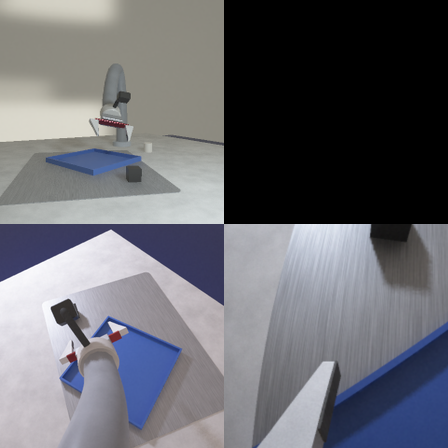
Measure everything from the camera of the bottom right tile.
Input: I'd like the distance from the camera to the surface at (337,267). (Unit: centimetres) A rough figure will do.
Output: It's 23 cm away.
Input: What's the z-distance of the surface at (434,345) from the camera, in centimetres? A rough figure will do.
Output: Around 20 cm.
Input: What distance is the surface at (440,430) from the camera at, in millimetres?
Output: The depth is 184 mm.
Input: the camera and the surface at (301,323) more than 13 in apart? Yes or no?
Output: No
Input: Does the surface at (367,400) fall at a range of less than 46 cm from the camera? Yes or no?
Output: Yes
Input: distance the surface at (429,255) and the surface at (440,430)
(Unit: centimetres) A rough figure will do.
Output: My estimate is 14 cm.
